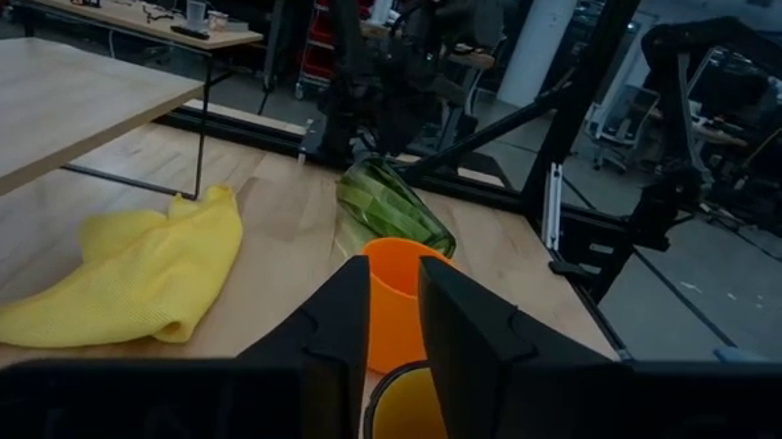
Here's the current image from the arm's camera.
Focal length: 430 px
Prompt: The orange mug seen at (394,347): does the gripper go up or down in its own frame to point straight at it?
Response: down

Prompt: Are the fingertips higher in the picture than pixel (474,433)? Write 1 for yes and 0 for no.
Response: 1

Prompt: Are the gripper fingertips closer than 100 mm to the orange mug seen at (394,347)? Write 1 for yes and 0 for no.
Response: 0

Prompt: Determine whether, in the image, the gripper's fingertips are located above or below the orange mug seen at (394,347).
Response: above

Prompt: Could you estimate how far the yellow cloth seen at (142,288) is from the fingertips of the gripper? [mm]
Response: 302 mm

